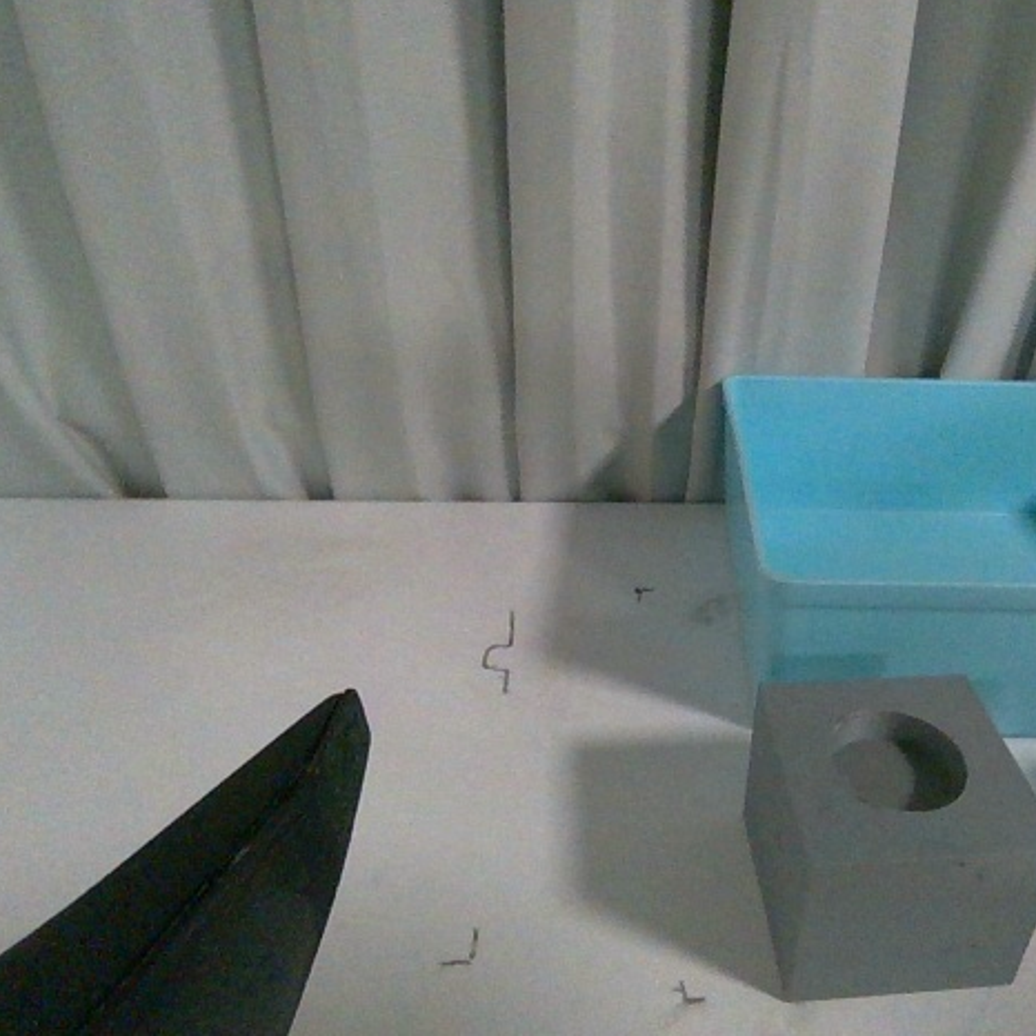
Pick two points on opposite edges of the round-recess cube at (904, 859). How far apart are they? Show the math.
Physical size ≈ 11.7 cm
Opposite edges: (897, 680), (910, 993)
Apparent size = sqrt((910 - 897)^2 + (993 - 680)^2) = 313 px
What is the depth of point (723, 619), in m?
0.53
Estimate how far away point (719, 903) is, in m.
0.37
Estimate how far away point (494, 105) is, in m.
0.51
